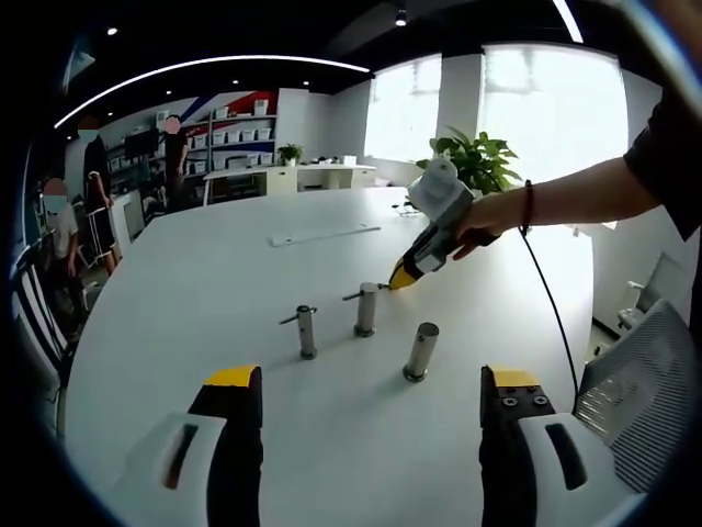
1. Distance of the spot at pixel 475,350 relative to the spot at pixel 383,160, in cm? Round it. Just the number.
412
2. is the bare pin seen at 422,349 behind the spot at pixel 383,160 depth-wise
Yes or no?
No.
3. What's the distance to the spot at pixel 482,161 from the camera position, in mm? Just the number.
724
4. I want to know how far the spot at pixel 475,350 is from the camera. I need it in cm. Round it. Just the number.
25
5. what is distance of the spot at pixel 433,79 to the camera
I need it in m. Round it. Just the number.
2.54
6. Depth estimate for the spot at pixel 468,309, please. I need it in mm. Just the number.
333
